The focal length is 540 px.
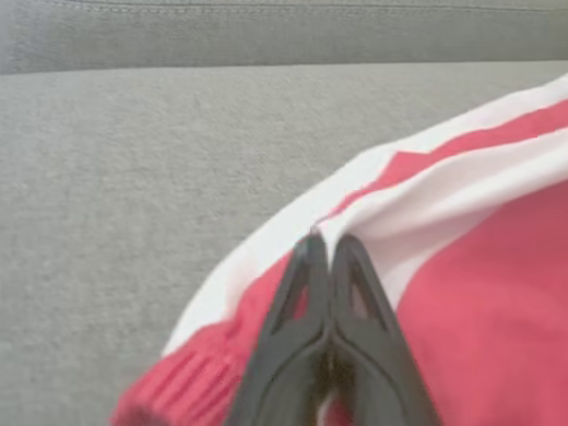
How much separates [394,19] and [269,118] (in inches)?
9.85

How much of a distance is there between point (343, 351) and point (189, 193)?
0.129 m

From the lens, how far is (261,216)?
18.9 centimetres

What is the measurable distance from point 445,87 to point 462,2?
222mm

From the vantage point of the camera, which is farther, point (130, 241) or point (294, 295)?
point (130, 241)

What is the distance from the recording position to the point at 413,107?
0.838 feet

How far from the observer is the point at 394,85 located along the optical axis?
275 millimetres

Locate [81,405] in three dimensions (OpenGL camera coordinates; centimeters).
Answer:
(-5.0, -4.8, -13.8)

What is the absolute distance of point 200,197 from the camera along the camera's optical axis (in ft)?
0.641

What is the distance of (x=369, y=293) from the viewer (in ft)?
0.289

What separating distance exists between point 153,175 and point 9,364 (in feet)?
0.273

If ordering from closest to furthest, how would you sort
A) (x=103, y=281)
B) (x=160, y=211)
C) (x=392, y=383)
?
(x=392, y=383), (x=103, y=281), (x=160, y=211)

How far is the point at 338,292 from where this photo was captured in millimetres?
87

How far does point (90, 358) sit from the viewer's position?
0.147 metres

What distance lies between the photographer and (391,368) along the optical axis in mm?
72

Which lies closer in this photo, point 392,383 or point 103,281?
point 392,383

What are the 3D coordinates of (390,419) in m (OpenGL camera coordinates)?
(0.013, -0.026, -0.066)

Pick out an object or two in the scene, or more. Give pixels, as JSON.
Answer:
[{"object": "waistband", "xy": [329, 243]}]
